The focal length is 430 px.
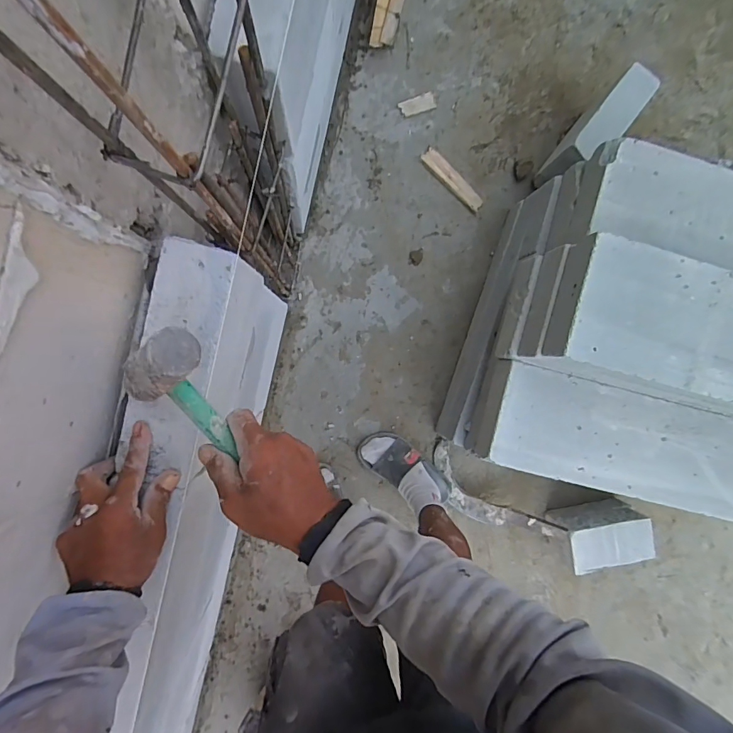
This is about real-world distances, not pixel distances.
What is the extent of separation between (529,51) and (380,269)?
2.250 ft

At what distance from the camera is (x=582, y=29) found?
3.712 feet

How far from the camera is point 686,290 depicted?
684mm

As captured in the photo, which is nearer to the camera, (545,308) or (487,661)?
(487,661)

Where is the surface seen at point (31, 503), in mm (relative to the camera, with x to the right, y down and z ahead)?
(-273, 111, 349)

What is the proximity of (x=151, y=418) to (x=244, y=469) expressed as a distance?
0.520 feet

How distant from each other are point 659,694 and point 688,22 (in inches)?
65.13

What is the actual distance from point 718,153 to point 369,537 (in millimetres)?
1485

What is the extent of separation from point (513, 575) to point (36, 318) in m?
1.208

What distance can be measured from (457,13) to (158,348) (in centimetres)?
122.9

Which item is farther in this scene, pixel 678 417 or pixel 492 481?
pixel 492 481

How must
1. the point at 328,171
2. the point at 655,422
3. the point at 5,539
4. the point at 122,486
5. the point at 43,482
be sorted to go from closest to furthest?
the point at 5,539 < the point at 43,482 < the point at 122,486 < the point at 655,422 < the point at 328,171

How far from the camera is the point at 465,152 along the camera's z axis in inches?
43.09

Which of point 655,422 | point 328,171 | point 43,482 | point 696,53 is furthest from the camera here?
point 696,53

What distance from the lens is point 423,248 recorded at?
1.094 metres

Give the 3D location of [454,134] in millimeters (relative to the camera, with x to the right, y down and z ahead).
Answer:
(223, -591, 1093)

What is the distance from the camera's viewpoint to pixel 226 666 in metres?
1.093

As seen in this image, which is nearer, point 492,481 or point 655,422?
point 655,422

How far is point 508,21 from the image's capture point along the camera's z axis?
3.620 ft

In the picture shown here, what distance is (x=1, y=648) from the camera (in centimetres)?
35.0

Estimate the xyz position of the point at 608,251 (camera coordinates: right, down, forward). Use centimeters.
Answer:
(36.8, -17.4, 65.2)

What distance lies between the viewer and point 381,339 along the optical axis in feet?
3.594

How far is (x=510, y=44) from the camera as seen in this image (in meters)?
1.103
